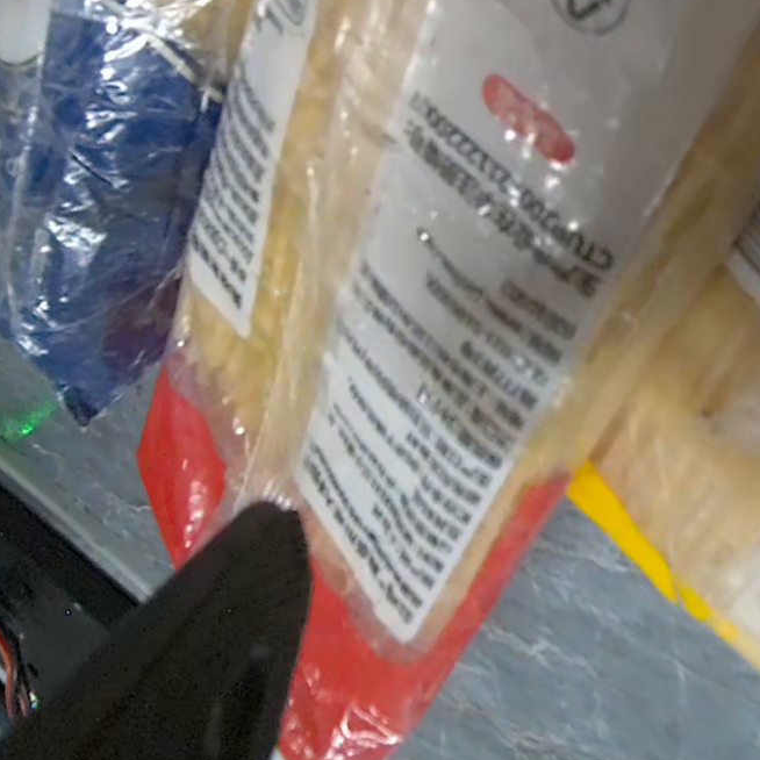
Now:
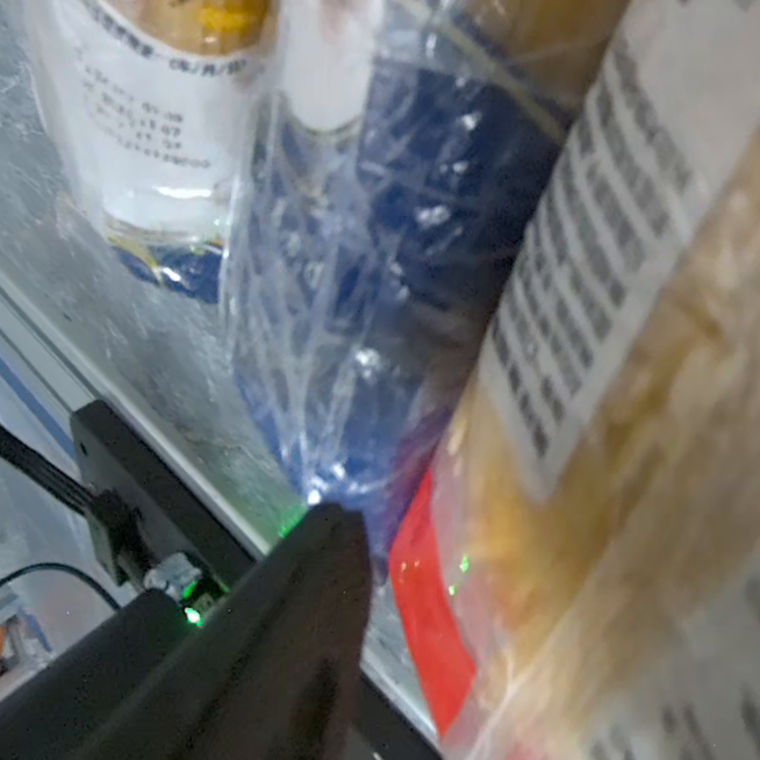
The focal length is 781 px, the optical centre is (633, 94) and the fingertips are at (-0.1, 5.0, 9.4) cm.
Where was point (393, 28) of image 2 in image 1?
out of view
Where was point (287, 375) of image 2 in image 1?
out of view
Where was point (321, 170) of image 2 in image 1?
[15, 90]
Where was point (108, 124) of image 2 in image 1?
out of view
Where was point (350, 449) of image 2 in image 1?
[49, 294]
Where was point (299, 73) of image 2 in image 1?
out of view
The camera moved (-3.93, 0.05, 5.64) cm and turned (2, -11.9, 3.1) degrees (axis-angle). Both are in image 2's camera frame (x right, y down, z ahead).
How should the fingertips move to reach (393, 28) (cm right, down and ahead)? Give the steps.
Match in image 1: out of view, so can't triangulate
Estimated depth: about 8.5 cm
Right of the camera = (x - centre x) * depth / focal length = (393 - 633) * 8.5 / 781 = -2.6 cm
Down from the camera = (y - centre y) * depth / focal length = (28 - 94) * 8.5 / 781 = -0.7 cm
From the fingertips = (right, down, depth) - fingertips = (-2.6, -0.7, 8.5) - (-0.1, 5.0, 9.4) = (-2.5, -5.7, -0.9) cm
If I closed now, would that point be between the fingertips? no
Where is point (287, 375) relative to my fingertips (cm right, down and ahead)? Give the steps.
Match in image 1: out of view, so can't triangulate
Estimated depth: about 11.3 cm
Right of the camera: about -5.0 cm
Down from the camera: about 3.8 cm
From the fingertips = (right, down, depth) - fingertips = (-5.0, 3.8, 11.3) - (-0.1, 5.0, 9.4) = (-4.9, -1.2, 1.9) cm
If I closed now, would that point be between the fingertips? no
